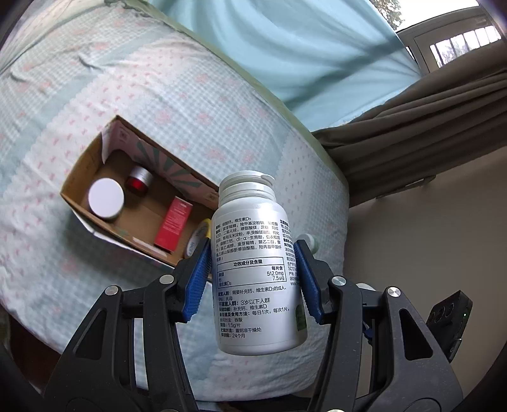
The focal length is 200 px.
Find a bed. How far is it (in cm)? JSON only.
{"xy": [221, 105], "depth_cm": 52.9}
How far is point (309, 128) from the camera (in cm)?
102.4
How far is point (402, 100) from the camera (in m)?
0.566
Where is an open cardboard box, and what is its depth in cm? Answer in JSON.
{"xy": [92, 165], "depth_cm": 25.3}
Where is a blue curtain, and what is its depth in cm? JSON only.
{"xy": [301, 41], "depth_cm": 63.2}
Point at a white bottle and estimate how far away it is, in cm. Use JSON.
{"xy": [256, 279], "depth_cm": 8.3}
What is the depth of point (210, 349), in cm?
33.3
